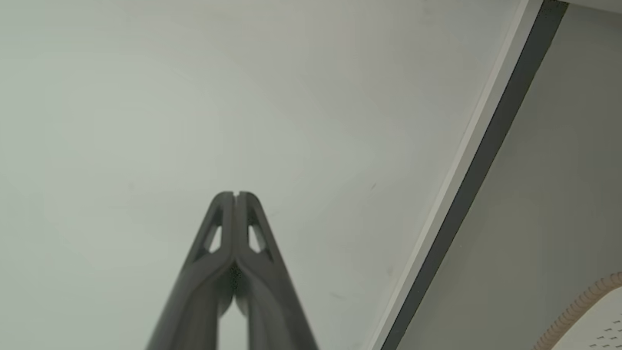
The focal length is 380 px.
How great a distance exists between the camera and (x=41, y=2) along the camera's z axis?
420 mm

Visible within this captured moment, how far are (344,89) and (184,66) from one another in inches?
9.37

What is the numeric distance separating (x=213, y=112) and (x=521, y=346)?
59.8cm

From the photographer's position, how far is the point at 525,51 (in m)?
0.61

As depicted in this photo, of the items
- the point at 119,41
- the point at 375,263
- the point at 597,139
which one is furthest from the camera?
the point at 375,263

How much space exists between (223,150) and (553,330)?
462 mm

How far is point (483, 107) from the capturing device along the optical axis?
65.0 centimetres

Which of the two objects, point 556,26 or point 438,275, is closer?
point 556,26

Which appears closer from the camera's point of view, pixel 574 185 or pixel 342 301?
pixel 574 185

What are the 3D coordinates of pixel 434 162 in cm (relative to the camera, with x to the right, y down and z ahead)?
(20.7, -2.2, 69.7)

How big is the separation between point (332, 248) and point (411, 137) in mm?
255

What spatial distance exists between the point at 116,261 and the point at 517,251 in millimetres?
689

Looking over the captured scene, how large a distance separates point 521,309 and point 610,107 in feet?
1.05

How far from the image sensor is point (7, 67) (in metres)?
0.45

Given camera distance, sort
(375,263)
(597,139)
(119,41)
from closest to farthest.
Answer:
(119,41) → (597,139) → (375,263)

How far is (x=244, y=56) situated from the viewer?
0.52 m

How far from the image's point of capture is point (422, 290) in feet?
2.83

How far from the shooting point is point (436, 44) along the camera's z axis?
583mm

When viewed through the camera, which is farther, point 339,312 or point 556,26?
point 339,312

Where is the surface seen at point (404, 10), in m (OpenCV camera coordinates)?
(0.124, -0.226, 0.545)

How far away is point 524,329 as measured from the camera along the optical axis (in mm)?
633

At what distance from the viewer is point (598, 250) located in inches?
21.12

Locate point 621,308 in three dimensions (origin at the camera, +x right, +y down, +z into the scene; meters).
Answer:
(0.288, 0.125, 0.390)
